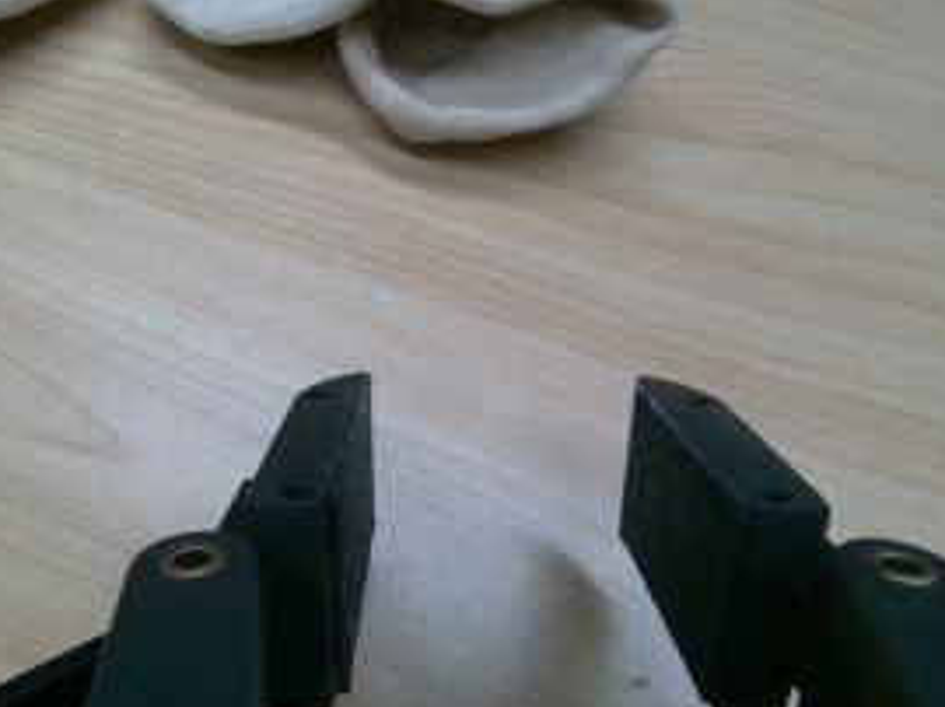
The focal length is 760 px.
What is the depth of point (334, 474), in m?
0.08
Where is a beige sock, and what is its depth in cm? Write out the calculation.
Location: (481, 68)
Edges: (348, 68), (638, 68)
Apparent span = 638 - 348 = 290 px
True span ≈ 5.9 cm
Distance = focal length × true span / apparent span = 760 × 5.9 / 290 = 15.5 cm
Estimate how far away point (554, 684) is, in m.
0.11
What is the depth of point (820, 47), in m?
0.21
